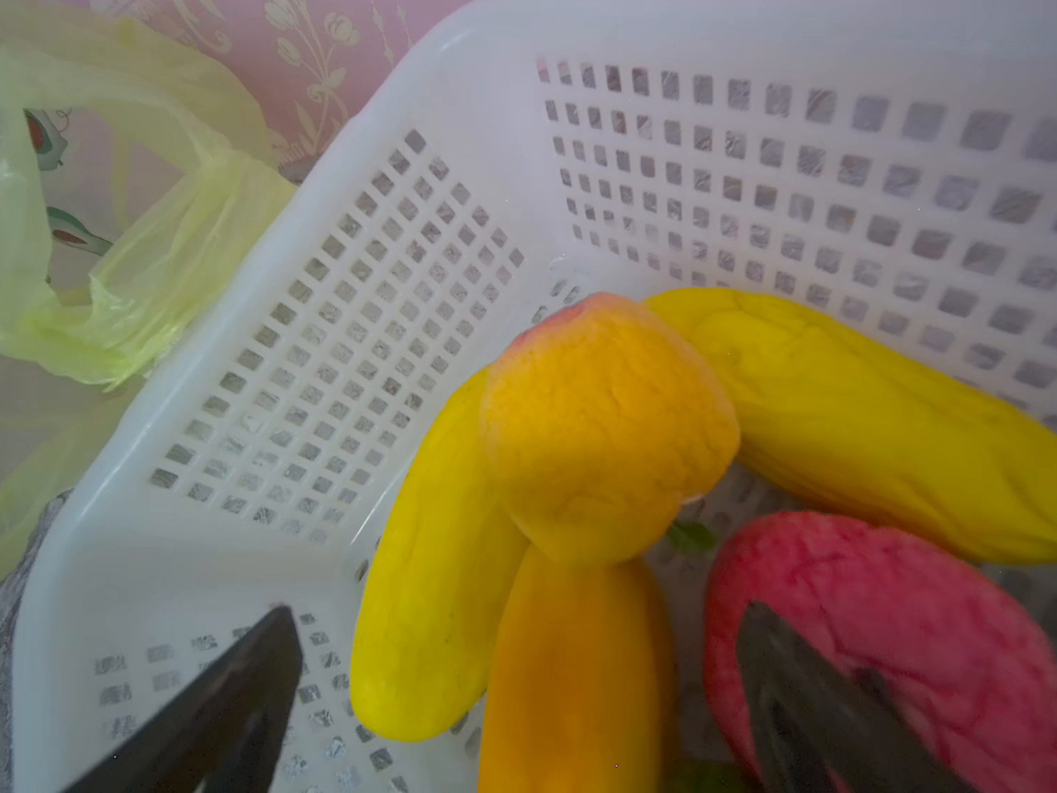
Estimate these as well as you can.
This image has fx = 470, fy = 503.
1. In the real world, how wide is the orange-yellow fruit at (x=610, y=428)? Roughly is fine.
6 cm.
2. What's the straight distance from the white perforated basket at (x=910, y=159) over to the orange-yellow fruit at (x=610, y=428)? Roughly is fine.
9 cm.
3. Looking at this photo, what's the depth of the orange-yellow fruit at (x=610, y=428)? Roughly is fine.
11 cm.
